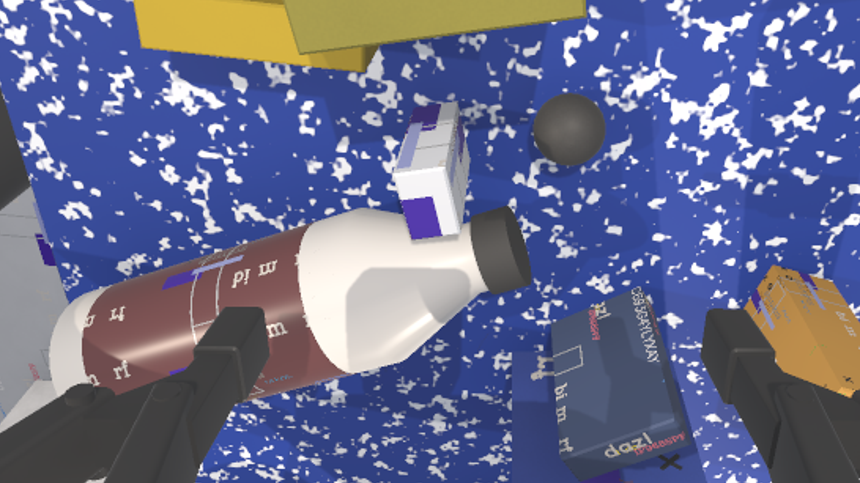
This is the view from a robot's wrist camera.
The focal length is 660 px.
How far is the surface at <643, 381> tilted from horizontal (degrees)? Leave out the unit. 90
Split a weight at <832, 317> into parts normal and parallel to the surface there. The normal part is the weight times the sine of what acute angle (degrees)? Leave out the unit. 0
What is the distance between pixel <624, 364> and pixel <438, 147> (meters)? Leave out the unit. 0.114
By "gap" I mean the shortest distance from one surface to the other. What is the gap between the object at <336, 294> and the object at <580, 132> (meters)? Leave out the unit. 0.022
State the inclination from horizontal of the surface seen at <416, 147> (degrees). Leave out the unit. 90
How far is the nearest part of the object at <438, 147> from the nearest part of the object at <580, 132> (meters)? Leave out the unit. 0.026
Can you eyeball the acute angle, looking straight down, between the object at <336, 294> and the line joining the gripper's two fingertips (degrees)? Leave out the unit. 21
